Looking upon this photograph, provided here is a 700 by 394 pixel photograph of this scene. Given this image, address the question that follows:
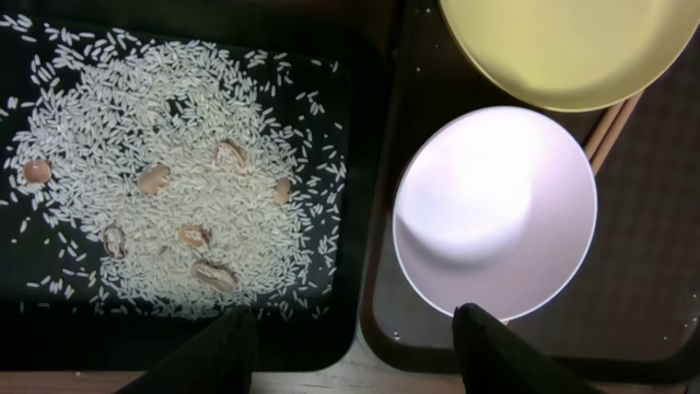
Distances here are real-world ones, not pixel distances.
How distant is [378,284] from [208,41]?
17.9cm

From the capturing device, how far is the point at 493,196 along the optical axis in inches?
9.26

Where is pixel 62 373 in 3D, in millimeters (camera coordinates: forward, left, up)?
(218, 180, -109)

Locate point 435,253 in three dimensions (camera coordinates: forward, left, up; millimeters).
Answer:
(238, -55, -37)

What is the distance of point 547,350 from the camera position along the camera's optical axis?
0.868ft

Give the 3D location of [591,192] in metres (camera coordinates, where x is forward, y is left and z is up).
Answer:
(0.196, -0.133, 0.003)

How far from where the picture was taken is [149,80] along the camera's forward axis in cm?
19.6

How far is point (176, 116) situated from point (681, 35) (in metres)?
0.32

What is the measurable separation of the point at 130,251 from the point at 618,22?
1.116 feet

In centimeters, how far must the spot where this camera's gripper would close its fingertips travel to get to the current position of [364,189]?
12.3

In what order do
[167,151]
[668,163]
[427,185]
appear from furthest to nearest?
[668,163]
[427,185]
[167,151]

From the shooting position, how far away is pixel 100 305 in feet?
0.69

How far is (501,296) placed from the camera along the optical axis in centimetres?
21.6

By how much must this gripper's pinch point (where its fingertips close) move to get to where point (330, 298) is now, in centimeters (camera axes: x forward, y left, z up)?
(13.7, 1.4, -3.2)

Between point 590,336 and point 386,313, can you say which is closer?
point 386,313

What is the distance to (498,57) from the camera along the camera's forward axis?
224 millimetres

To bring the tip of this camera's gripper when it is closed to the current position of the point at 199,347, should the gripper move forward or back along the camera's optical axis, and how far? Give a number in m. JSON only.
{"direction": "back", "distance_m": 0.027}

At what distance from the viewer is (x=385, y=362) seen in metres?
0.24

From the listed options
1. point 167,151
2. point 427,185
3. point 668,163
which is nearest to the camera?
point 167,151

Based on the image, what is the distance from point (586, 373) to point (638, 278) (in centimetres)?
8.3

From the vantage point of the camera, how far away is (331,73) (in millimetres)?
211

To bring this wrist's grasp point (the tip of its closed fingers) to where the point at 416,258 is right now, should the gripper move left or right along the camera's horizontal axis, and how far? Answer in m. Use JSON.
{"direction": "right", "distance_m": 0.041}

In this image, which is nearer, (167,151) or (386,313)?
(167,151)

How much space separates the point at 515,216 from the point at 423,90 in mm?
105

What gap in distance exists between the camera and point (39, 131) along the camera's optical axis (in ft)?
0.63

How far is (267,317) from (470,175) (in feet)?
0.53

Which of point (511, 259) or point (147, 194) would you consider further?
point (511, 259)
